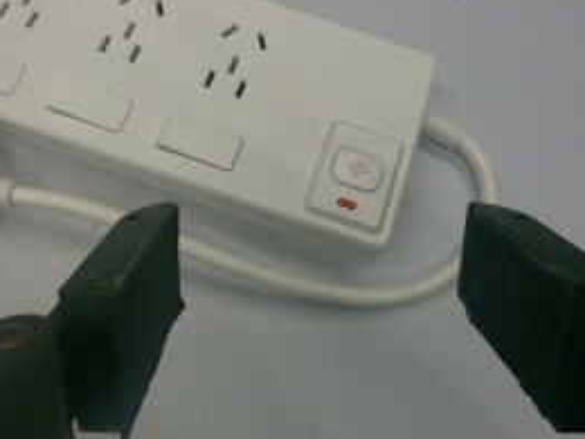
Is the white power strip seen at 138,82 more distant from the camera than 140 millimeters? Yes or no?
yes

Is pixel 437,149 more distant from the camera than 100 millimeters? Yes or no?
yes

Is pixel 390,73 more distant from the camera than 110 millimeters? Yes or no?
yes

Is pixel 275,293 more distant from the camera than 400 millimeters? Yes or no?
no

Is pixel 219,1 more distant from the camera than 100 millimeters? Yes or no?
yes

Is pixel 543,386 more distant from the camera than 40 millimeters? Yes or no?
yes

